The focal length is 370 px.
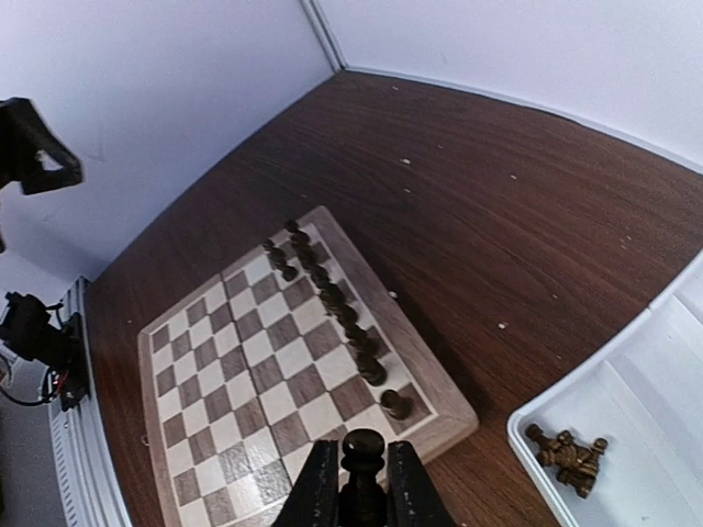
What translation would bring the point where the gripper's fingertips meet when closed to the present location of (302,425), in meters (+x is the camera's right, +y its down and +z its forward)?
(-0.044, 0.075, 0.179)

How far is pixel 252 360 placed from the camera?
0.33 metres

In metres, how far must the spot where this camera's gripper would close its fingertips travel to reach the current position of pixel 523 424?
0.17

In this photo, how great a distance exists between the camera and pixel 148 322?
0.46m

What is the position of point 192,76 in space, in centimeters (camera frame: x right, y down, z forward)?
(-31.0, -34.8, 60.0)

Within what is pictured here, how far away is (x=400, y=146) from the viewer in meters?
0.48

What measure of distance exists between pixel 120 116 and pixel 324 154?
39.7 centimetres

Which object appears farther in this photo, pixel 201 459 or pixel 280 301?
pixel 280 301

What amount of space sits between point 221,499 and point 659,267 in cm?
42.7

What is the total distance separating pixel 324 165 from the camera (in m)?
0.52

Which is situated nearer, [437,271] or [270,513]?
[270,513]

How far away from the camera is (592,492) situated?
7.19 inches

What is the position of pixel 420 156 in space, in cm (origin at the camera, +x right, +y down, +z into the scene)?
(8.0, -13.1, 45.4)

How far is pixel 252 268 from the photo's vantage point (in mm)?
401

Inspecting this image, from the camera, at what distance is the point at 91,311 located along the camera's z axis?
0.54m

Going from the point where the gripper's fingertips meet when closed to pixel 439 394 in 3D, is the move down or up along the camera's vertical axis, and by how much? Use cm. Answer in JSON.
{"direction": "down", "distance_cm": 4.2}

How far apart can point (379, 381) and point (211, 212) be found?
0.41 metres

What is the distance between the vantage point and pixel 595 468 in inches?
7.22

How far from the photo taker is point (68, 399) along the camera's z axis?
0.41 m

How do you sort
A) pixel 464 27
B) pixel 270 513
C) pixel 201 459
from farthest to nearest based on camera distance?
pixel 464 27 → pixel 201 459 → pixel 270 513

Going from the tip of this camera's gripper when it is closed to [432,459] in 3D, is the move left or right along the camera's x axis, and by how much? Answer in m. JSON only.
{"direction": "right", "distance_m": 0.054}

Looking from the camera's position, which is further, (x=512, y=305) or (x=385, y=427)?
(x=512, y=305)

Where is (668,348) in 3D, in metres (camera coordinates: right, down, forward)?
(0.243, 0.069, 0.214)

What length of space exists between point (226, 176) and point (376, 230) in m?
0.34

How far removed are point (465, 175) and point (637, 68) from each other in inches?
9.88

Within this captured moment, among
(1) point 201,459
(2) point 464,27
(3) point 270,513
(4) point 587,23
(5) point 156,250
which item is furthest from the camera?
(5) point 156,250

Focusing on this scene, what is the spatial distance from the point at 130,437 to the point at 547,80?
69.1 cm
